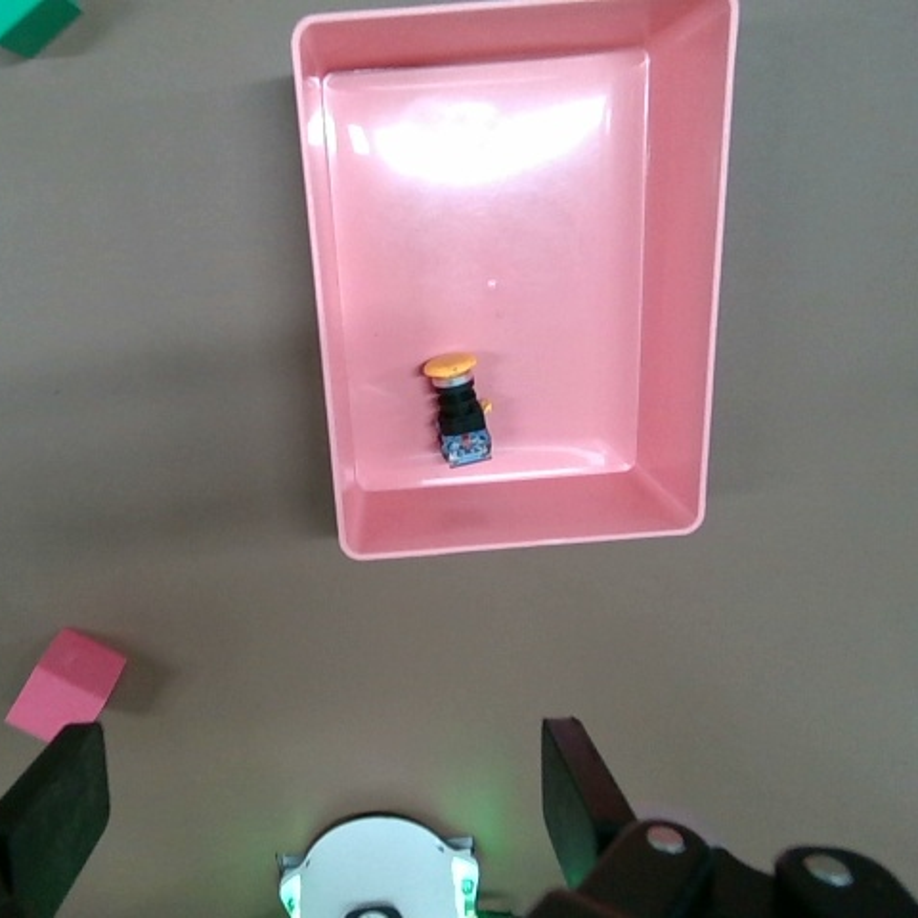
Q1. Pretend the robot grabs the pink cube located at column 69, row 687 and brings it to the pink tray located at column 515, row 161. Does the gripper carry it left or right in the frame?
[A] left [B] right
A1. [B] right

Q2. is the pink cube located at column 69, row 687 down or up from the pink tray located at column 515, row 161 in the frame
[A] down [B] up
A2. [A] down

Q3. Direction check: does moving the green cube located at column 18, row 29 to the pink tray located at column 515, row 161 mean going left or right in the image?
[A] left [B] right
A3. [B] right

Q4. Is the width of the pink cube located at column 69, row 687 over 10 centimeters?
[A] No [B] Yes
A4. [A] No

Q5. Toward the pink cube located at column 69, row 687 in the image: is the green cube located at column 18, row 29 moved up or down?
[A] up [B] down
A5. [B] down

